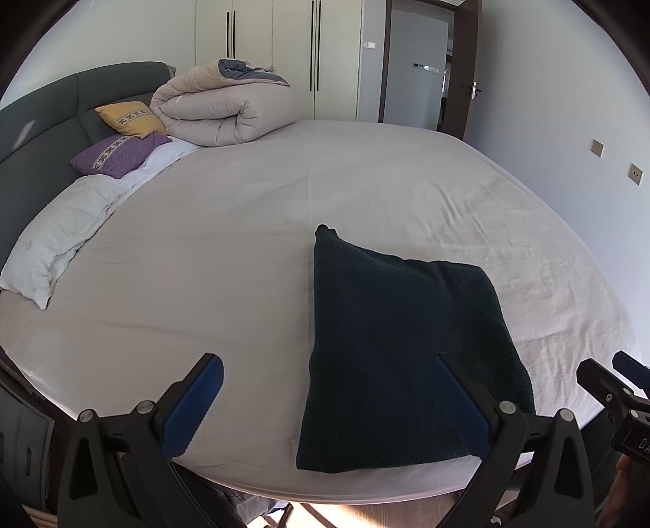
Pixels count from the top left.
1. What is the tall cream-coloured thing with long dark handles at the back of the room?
A wardrobe
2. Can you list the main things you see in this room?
Bed, pillows, rolled duvet, dark folded cloth, wardrobe, door
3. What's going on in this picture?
Black grippers with blue pads reach toward a bedroom bed where a dark piece of fabric lies flat on a pale sheet.
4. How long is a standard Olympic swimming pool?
An Olympic swimming pool is 50 metres long.
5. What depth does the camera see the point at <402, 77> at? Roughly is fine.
around 2.38 m
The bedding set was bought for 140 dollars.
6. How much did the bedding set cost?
The bedding set cost 140 dollars.
